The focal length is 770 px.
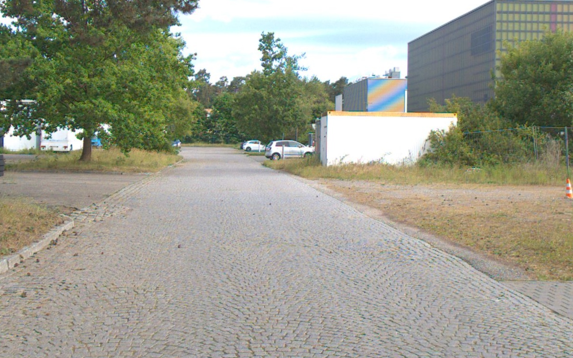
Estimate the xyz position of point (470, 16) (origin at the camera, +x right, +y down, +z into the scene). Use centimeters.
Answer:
(1314, -1108, 5576)

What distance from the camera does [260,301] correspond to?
7.40 m

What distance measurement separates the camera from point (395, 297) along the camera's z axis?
25.6ft

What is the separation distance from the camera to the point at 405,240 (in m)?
12.1

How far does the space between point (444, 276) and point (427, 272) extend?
344 mm

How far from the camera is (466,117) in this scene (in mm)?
38533

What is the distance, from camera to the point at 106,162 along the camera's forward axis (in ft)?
122

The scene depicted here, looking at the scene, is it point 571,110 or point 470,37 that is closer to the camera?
point 571,110

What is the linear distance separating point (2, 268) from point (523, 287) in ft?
19.4

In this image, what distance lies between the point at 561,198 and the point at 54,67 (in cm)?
2107

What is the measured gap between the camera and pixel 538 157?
34680 mm

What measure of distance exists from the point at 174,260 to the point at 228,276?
1.30 m

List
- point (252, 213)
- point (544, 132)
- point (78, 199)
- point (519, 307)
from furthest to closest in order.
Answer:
point (544, 132) → point (78, 199) → point (252, 213) → point (519, 307)

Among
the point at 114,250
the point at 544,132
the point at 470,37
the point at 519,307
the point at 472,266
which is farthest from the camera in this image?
the point at 470,37

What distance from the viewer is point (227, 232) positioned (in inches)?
512

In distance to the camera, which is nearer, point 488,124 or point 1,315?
point 1,315

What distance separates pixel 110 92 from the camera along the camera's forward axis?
33.2 m

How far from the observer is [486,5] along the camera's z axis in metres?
52.4

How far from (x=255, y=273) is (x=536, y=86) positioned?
30.6 m

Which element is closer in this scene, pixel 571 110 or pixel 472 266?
pixel 472 266

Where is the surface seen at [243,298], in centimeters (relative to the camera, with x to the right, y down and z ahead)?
(-41, 109, 742)

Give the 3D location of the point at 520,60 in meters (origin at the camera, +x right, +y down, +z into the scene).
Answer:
(12.12, -5.88, 40.75)

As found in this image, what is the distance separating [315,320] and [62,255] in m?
4.94
